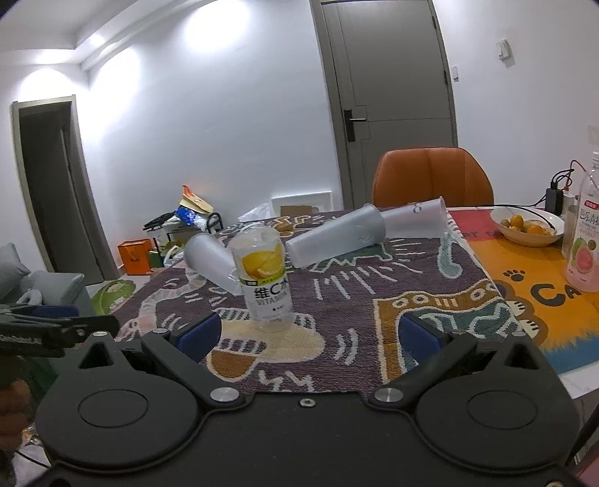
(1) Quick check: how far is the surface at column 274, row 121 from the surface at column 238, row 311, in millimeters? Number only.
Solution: 1759
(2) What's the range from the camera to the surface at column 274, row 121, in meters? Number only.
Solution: 1.853
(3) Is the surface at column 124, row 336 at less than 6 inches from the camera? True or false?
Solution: false
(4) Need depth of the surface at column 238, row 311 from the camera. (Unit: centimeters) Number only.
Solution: 41.7
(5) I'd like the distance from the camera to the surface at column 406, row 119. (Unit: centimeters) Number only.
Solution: 169.5
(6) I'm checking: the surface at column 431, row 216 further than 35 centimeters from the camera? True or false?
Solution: true
